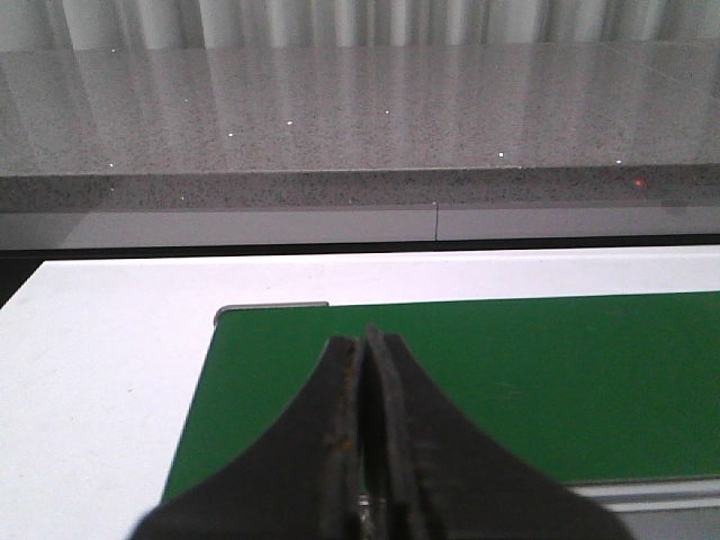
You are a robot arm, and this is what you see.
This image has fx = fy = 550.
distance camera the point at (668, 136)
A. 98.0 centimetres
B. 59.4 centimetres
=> B
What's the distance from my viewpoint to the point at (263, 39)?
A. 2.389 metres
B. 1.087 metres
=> B
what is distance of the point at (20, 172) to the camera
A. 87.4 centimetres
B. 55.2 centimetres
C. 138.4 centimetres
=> B
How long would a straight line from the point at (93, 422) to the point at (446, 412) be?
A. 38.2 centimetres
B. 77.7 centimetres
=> A
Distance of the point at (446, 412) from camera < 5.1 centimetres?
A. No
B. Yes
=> A
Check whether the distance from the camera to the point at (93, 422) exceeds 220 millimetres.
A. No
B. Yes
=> B
